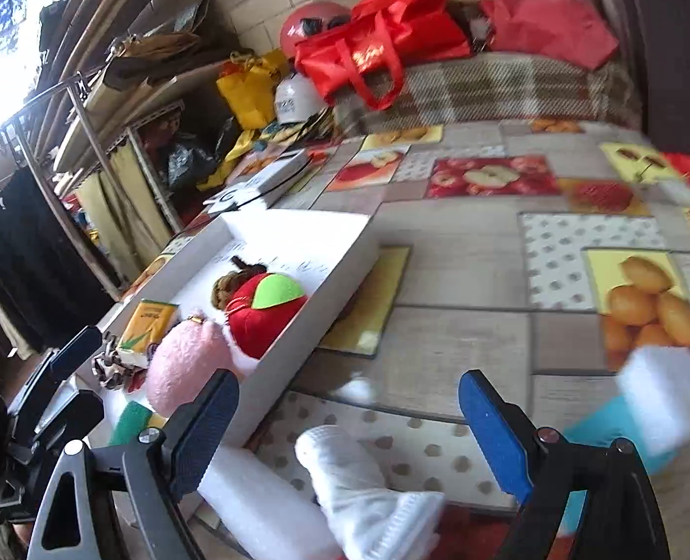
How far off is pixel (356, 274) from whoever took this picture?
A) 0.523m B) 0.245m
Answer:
B)
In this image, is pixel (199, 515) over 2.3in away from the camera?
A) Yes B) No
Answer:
A)
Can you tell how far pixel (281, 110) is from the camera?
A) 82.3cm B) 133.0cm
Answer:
A)
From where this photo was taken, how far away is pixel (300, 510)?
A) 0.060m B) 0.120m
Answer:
B)
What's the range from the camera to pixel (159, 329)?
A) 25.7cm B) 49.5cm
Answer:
A)
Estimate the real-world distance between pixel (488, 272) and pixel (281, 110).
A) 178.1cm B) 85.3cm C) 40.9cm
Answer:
B)
